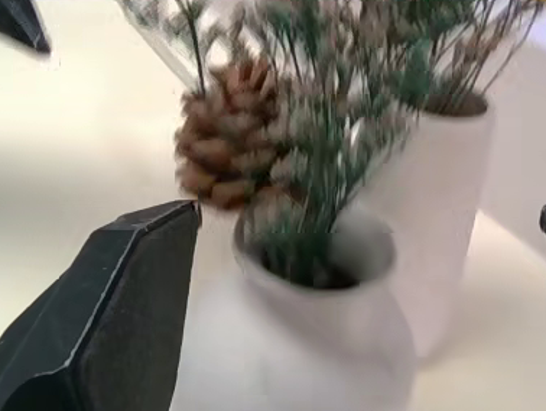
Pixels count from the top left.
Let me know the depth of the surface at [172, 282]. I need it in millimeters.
~90 millimeters
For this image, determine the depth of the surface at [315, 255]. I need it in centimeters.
~17.2 centimeters
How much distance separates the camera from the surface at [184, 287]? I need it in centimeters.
~9.7 centimeters
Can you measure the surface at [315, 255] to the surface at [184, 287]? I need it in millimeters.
~80 millimeters
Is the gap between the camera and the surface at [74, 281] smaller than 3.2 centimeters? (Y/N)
N
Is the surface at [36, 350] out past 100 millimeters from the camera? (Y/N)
N
